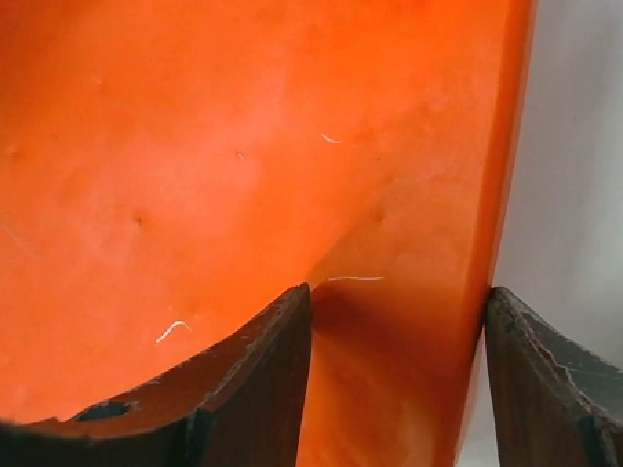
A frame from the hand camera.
Q: how far is the hand from the box @ (166, 105) at the finger tips
1: 0.079 metres 2: 0.118 metres
A: 1
